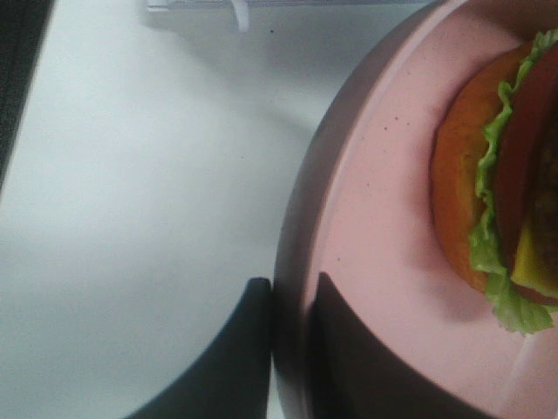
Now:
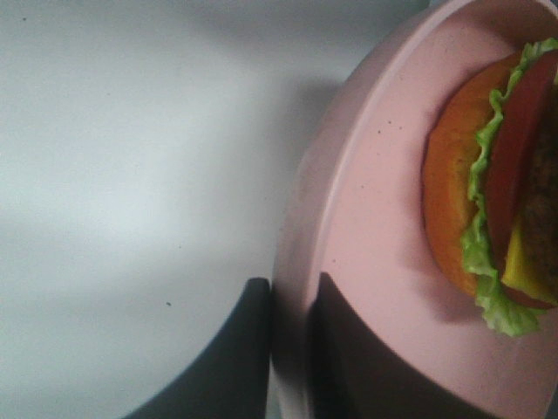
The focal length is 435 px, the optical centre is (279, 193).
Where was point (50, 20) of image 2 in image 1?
[312, 88]
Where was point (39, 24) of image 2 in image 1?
[309, 90]
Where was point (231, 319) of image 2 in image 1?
on the gripper
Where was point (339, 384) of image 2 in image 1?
on the gripper
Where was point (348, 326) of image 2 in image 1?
on the gripper
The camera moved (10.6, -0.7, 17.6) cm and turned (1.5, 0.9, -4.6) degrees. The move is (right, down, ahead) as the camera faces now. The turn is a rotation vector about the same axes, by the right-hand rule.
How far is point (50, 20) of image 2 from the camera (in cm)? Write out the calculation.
Same point in image 1: (312, 88)
Lens distortion: small
Corrected for the turn = (312, 88) rotated by (-1.5, -0.9, 4.6) degrees = (313, 103)
Shift in x = 313 − 50 = 263 px
Pixels from centre = 313 − 279 = 34 px
Depth = (focal length × move right − pixels from centre × move ahead) ÷ shift = (435 × 10.6 − 34 × 17.6) ÷ 263 = (4611 − 598.4) ÷ 263 = 4012.6 ÷ 263 = 15.3 cm
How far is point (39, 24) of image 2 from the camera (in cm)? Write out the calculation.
Same point in image 1: (309, 90)
Lens distortion: small
Corrected for the turn = (309, 90) rotated by (-1.5, -0.9, 4.6) degrees = (310, 104)
Shift in x = 310 − 39 = 271 px
Pixels from centre = 310 − 279 = 31 px
Depth = (focal length × move right − pixels from centre × move ahead) ÷ shift = (435 × 10.6 − 31 × 17.6) ÷ 271 = (4611 − 545.6) ÷ 271 = 4065.4 ÷ 271 = 15.0 cm
